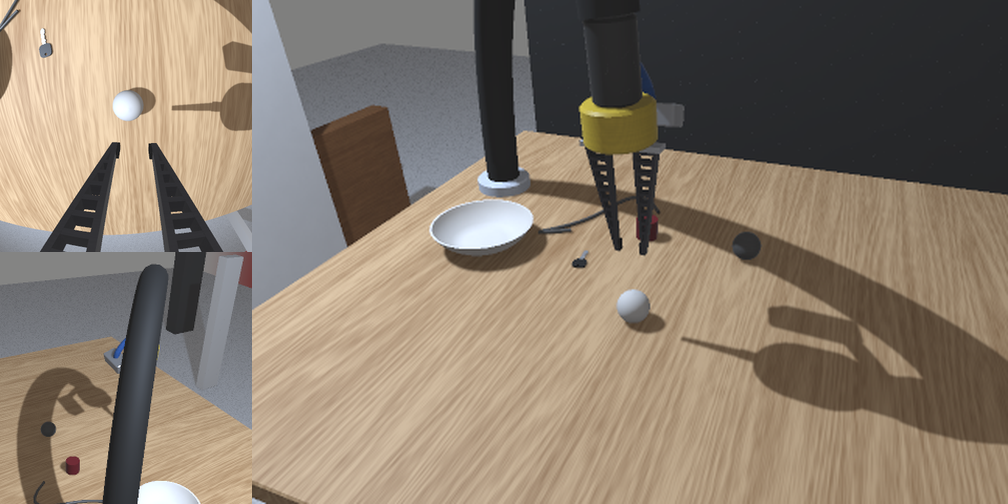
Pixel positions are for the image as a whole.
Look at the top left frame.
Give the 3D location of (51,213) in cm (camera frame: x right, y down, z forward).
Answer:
(-17.7, 20.6, 31.6)

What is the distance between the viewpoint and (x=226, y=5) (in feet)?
0.553

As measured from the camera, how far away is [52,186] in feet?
0.929

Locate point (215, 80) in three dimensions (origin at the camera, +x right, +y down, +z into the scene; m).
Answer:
(0.137, -0.069, 0.214)

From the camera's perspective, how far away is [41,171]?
27.0 centimetres

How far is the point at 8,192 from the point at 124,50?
1.293 ft

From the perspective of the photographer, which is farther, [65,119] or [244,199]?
[244,199]

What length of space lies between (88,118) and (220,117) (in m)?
0.210

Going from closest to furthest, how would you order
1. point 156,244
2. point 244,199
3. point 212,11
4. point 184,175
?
point 212,11 → point 184,175 → point 244,199 → point 156,244

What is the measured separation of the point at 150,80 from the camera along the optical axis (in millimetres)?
215

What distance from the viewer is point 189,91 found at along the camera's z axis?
0.725 feet

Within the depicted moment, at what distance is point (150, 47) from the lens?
0.652 feet

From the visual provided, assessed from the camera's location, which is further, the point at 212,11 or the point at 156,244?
the point at 156,244

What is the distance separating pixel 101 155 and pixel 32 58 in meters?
0.186

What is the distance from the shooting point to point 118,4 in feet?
0.576

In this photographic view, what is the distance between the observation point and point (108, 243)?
5.934ft

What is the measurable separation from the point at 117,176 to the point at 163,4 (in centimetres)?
28.1
